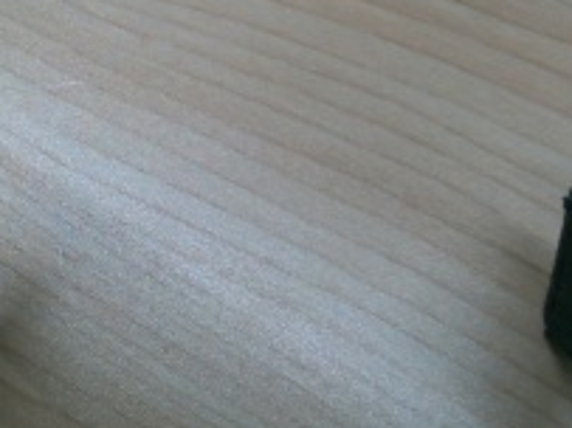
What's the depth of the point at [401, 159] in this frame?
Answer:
Approximately 11.1 cm.
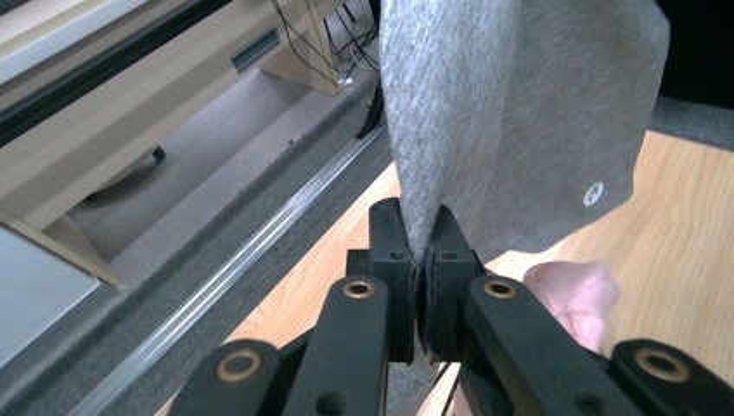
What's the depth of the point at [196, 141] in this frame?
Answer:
Approximately 170.6 cm.
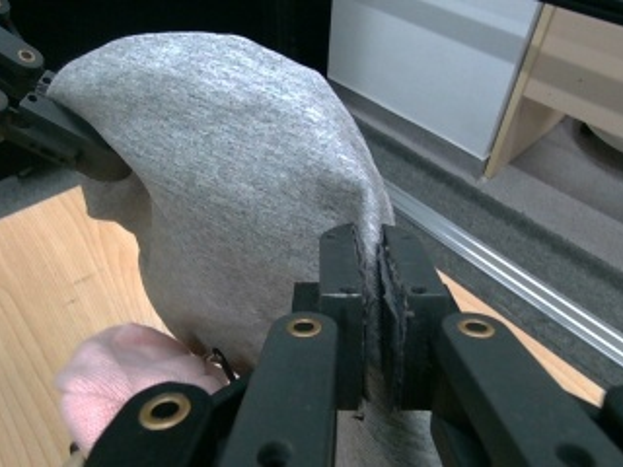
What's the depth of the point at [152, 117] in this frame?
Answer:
Approximately 11.7 cm.
